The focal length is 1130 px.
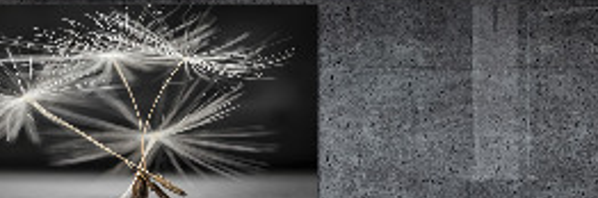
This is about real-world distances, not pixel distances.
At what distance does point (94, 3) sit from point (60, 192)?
47cm

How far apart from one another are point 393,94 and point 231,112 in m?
0.40

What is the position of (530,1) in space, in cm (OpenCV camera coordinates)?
(56, -24, 277)

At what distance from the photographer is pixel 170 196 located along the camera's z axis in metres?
2.74

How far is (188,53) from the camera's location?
8.96 feet

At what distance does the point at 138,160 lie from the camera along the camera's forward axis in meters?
2.74

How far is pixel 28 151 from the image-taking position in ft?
8.90

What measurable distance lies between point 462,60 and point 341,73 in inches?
11.6

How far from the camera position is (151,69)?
2730 mm

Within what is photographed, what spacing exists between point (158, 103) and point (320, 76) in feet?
1.31

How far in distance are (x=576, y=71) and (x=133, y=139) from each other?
1085 mm

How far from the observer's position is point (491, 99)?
278cm

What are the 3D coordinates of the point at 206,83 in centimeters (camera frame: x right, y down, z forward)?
(-22, -4, 274)

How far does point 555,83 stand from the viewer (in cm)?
279

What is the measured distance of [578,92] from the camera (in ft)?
9.15

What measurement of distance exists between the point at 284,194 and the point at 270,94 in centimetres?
25

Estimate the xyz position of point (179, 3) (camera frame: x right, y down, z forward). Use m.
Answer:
(-0.29, -0.23, 2.71)

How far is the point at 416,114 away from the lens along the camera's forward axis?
2.77 m
